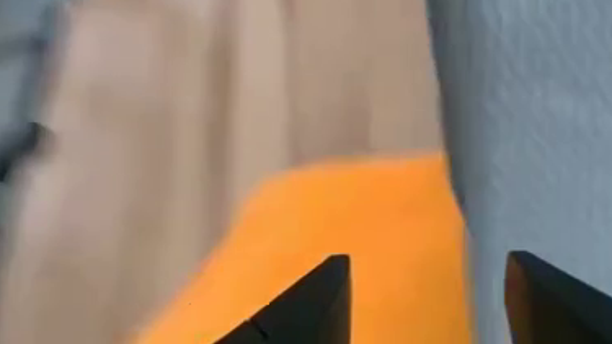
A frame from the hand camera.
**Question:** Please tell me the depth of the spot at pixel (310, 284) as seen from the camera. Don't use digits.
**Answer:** nine centimetres

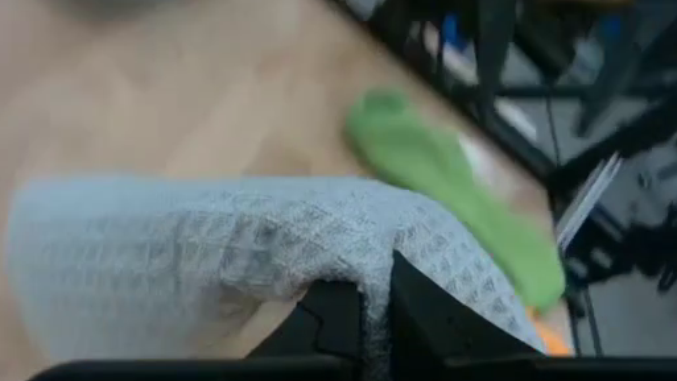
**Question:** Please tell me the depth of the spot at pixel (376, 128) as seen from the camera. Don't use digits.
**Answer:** forty-two centimetres

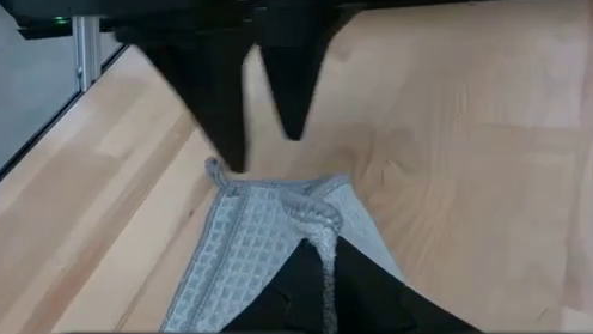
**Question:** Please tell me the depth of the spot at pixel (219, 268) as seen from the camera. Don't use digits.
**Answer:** twenty centimetres

